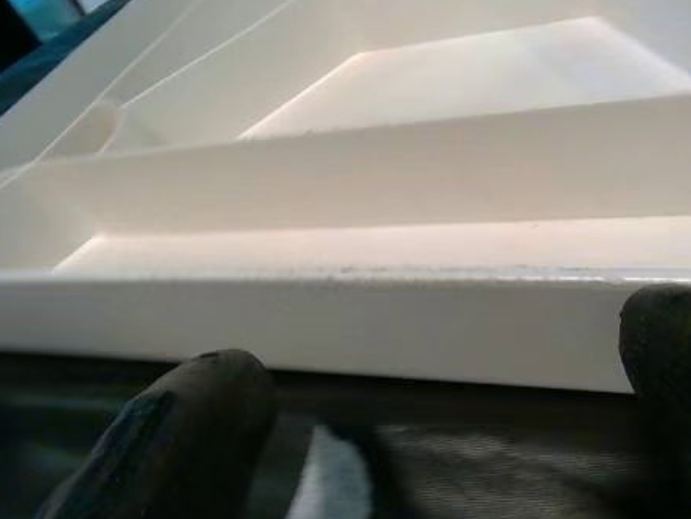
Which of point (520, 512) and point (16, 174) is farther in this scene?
point (16, 174)

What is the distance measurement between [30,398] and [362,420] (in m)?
0.111

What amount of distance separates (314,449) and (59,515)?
3.24 inches

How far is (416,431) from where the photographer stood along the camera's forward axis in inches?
5.29

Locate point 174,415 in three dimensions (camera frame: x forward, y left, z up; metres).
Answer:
(0.076, 0.020, -0.018)

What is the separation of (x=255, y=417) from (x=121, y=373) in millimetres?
102

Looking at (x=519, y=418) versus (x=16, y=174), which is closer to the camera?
(x=519, y=418)

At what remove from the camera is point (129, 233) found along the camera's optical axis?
0.216m

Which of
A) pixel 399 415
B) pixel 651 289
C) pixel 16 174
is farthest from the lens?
pixel 16 174

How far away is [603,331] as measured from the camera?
108 mm

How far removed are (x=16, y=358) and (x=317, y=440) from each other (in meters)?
0.119

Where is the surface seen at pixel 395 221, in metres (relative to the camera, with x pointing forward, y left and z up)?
(0.162, -0.013, 0.010)

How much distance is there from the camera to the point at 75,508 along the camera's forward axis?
6.4 cm

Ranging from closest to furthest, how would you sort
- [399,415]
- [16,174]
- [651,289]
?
[651,289] → [399,415] → [16,174]

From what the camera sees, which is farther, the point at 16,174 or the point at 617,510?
the point at 16,174

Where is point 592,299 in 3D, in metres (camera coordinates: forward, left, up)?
(0.105, -0.043, -0.007)

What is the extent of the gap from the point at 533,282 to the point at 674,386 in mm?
33

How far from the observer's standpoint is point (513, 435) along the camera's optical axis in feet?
0.413

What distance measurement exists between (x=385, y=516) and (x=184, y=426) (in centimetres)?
6.8

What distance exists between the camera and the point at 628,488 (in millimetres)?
110

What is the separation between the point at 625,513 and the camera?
0.109 metres

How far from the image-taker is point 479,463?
0.415ft

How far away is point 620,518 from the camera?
109mm
